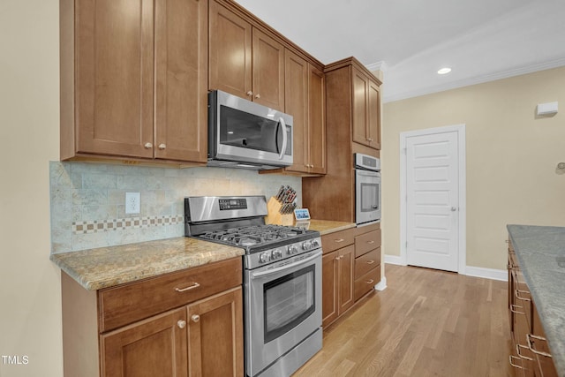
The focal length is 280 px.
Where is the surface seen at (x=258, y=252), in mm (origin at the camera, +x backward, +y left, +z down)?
(-1603, 141, 368)

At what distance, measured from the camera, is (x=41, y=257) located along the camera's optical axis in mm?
1399

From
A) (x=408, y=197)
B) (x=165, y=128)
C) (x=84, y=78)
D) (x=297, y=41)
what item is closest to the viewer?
(x=84, y=78)

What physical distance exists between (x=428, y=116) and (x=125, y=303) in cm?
451

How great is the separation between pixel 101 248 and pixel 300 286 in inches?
49.5

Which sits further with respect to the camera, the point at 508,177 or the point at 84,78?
the point at 508,177

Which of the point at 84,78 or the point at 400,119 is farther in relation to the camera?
the point at 400,119

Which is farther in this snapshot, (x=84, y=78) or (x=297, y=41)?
(x=297, y=41)

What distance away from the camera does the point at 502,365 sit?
6.29 ft

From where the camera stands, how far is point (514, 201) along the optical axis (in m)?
3.59

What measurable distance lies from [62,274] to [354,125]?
255 cm

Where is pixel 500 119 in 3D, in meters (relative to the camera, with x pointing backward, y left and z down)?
(-3.68, -2.89, -0.92)

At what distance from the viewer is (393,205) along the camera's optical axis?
4535 mm

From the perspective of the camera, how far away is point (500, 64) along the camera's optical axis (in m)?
3.42

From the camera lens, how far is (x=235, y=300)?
4.95ft

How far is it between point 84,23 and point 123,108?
39 centimetres

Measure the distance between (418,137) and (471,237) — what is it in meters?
1.63

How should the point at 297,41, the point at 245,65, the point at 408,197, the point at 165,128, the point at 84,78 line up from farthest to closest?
the point at 408,197 > the point at 297,41 > the point at 245,65 > the point at 165,128 > the point at 84,78

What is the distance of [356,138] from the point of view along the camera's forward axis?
2.83 metres

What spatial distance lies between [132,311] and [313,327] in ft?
4.46

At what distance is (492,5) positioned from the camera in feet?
7.40

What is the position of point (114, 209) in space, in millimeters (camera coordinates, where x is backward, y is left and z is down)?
(-1644, 998, 126)

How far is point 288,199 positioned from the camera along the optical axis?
271 centimetres
